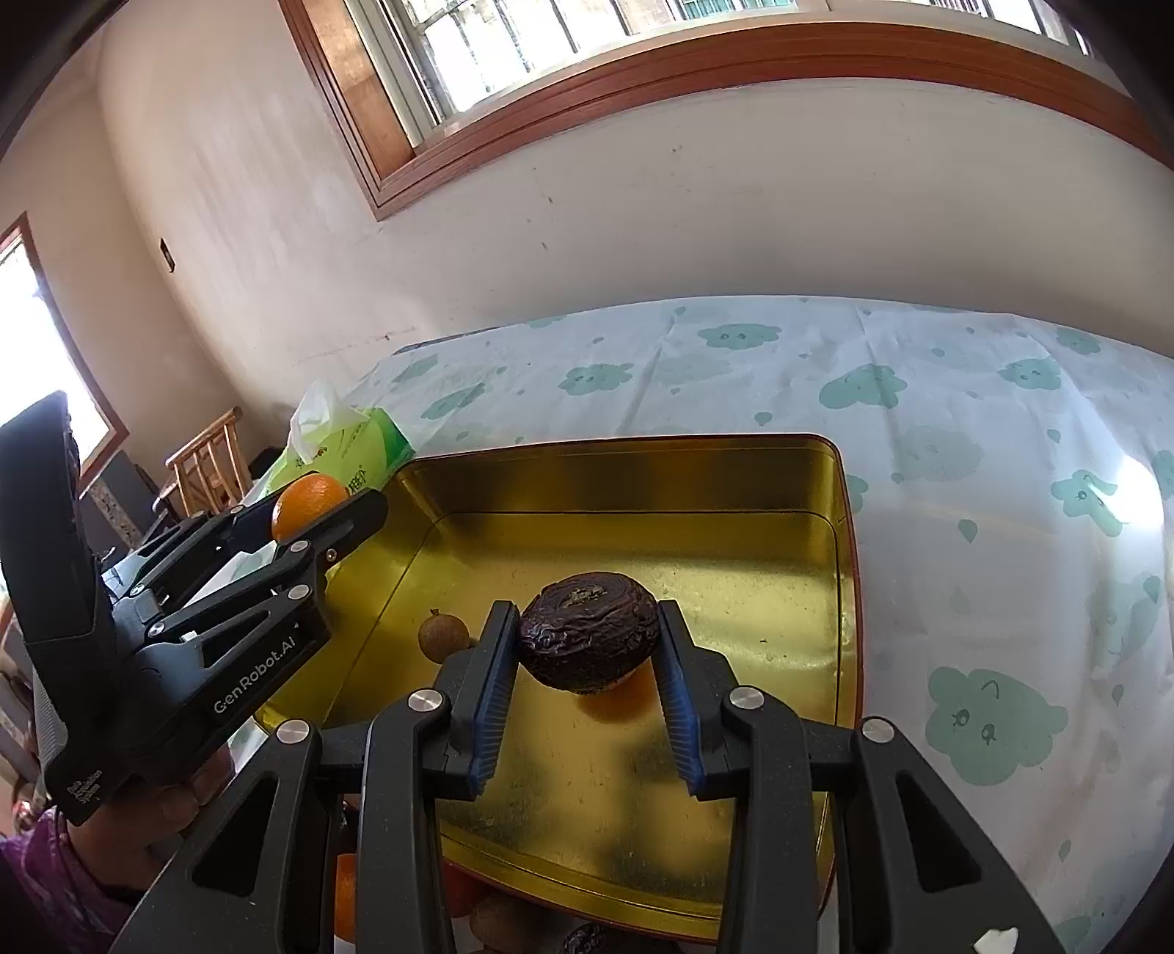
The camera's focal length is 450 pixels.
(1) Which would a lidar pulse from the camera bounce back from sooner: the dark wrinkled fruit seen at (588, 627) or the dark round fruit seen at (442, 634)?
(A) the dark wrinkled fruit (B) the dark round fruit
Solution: A
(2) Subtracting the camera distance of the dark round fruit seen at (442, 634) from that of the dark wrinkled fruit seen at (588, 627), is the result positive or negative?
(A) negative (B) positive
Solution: A
